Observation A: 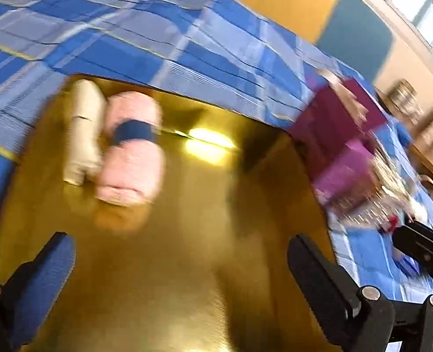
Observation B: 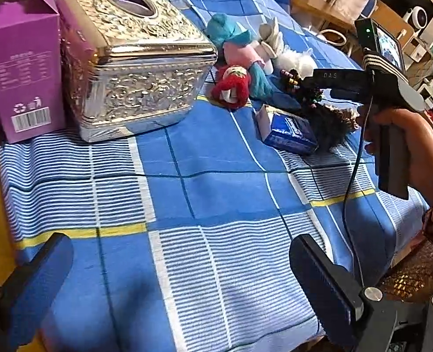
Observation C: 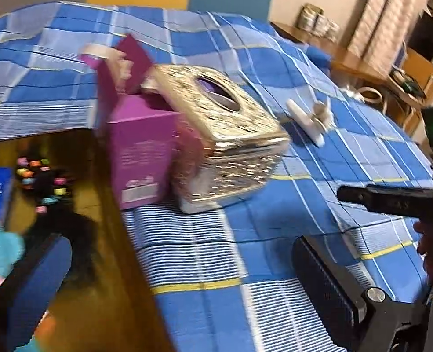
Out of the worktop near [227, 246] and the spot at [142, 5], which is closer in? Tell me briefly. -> It looks like the worktop near [227, 246] is nearer.
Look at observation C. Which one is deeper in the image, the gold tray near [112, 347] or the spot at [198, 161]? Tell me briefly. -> The spot at [198, 161] is the more distant one.
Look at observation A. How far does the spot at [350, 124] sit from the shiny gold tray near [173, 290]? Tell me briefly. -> Estimated: 9.3 inches.
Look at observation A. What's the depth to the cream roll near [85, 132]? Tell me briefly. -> Maybe 8.2 inches.
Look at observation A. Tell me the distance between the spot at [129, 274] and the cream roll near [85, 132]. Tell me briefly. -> About 4.9 inches.
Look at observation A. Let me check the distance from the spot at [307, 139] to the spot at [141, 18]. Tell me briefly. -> They're about 17.0 inches apart.
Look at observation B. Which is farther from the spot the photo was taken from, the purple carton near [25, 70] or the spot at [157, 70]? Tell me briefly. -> The spot at [157, 70] is the farther one.
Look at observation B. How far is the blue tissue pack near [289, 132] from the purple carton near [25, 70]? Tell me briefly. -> It comes to 11.0 inches.
